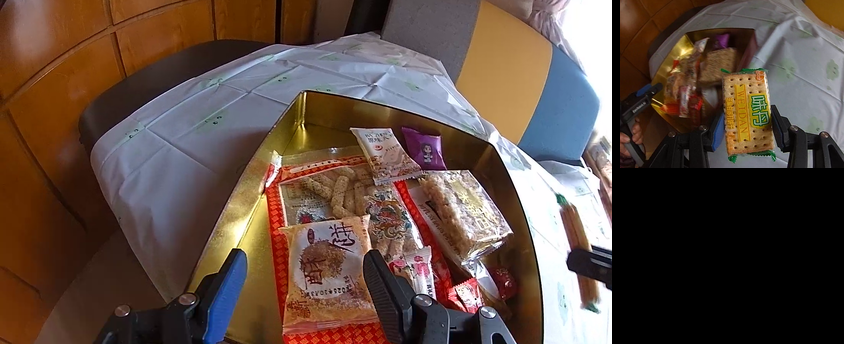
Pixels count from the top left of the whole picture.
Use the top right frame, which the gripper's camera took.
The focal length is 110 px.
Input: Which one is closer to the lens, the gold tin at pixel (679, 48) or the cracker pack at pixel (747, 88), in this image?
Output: Out of the gold tin at pixel (679, 48) and the cracker pack at pixel (747, 88), closest to the camera is the cracker pack.
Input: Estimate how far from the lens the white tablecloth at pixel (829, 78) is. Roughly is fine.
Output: The scene depth at the white tablecloth at pixel (829, 78) is 209 mm.
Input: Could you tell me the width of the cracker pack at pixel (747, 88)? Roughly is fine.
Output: The width of the cracker pack at pixel (747, 88) is 45 mm.
